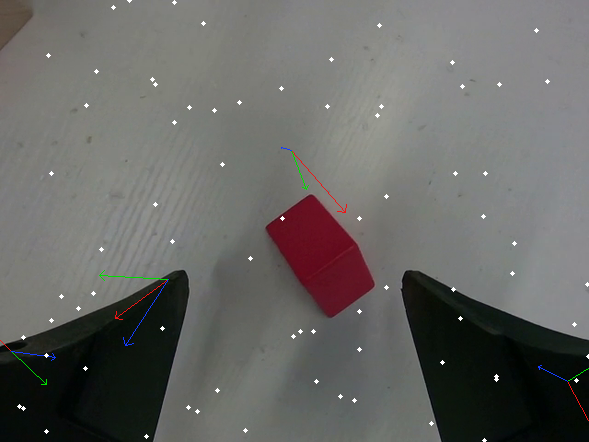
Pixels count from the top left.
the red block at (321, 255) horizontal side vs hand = right
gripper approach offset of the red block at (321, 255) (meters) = 0.011
